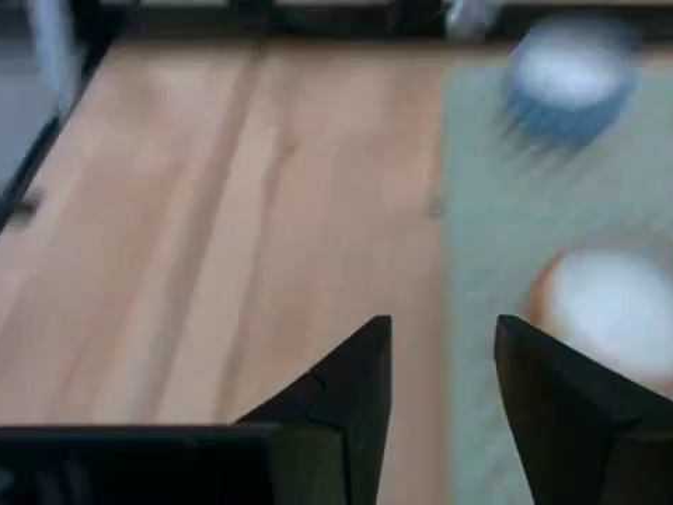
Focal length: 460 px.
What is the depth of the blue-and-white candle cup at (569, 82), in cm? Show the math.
Real span: about 6.2 cm
Endpoints: (505, 82), (634, 82)
Span in the image = 634 - 505 = 129 px
Distance from the camera = focal length * real span / span in the image = 460 * 6.2 / 129 = 22.1 cm
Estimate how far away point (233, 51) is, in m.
0.517
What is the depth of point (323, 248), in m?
0.374
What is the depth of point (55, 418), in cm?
30.5
